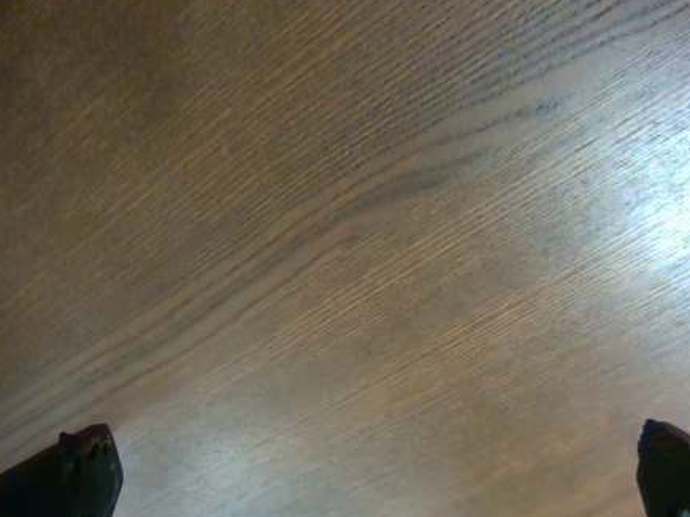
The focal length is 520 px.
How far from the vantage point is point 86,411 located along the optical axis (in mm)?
273

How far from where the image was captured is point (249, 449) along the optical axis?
287 millimetres

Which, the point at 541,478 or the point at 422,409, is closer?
the point at 422,409

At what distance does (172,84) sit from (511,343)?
0.191 meters

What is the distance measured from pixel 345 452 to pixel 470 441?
0.071m

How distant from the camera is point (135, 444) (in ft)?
0.934

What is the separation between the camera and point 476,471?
29.7 cm

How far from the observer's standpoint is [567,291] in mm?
238

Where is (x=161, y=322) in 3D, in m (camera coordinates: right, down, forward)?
(-0.086, 0.030, 0.246)

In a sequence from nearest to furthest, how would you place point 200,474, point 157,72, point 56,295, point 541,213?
point 157,72
point 541,213
point 56,295
point 200,474

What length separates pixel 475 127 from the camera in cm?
20.2

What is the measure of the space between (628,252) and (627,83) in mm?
77

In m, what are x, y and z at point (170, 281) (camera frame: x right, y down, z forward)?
(-0.078, 0.010, 0.236)

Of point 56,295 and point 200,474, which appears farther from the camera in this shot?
point 200,474

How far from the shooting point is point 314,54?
0.622 feet

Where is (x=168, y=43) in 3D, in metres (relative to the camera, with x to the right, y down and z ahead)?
(-0.063, -0.077, 0.188)

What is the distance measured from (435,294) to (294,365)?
7.9 centimetres

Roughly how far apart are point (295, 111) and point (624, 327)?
0.616 ft

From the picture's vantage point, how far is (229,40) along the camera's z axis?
188mm

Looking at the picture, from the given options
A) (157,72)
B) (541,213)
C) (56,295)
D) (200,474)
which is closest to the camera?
(157,72)

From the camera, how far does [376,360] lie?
0.844 ft

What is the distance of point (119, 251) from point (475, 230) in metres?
0.155

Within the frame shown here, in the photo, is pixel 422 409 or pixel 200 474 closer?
pixel 422 409
